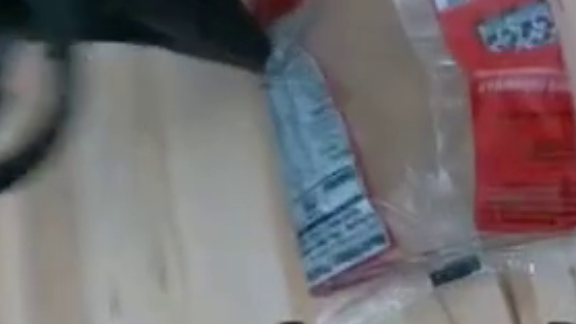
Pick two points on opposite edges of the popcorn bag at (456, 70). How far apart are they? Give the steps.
True span ≈ 11.3 cm
Opposite edges: (271, 114), (560, 46)
Span in pixels = √((560 − 271)² + (114 − 46)²) = 297 px
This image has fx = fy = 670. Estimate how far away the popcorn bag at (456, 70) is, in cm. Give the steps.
Distance from the camera = focal length × true span / span in pixels = 670 × 11.3 / 297 = 25.5 cm
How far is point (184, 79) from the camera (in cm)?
28.9
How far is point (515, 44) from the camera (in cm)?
22.6
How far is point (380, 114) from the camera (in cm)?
25.2
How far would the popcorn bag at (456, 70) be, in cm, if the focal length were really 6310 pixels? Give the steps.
Distance from the camera = focal length × true span / span in pixels = 6310 × 11.3 / 297 = 240.1 cm
